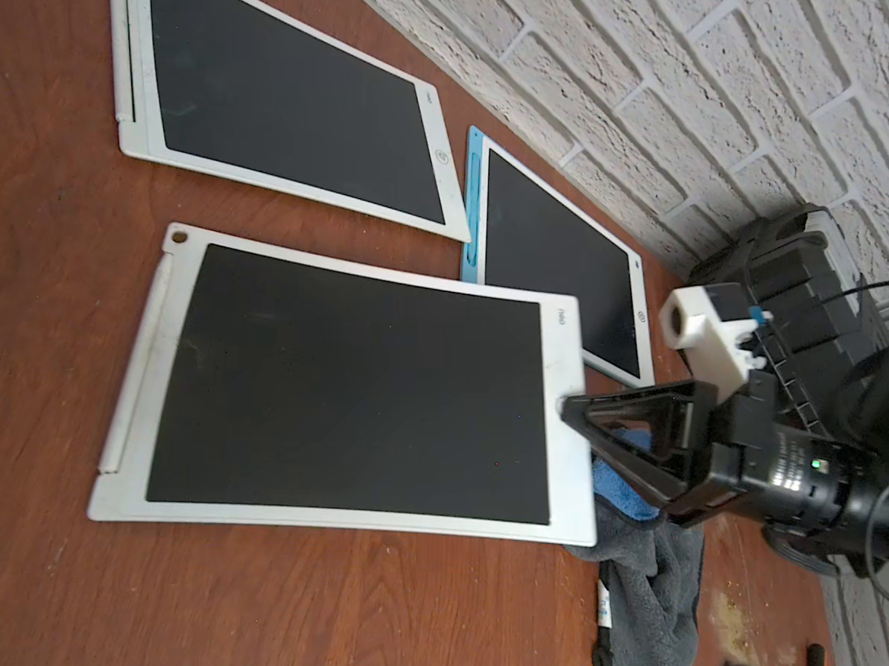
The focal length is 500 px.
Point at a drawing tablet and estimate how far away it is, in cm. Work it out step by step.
Position in the image: (248, 100)
Opposite edges: (112, 41), (444, 127)
Size in pixels = √((444 − 112)² + (127 − 41)²) = 343 px
True size ≈ 24.4 cm
Distance from the camera = focal length × true size ÷ size in pixels = 500 × 24.4 ÷ 343 = 35.6 cm
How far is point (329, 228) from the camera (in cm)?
35.7
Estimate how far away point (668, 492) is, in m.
0.29
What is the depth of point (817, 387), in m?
0.57
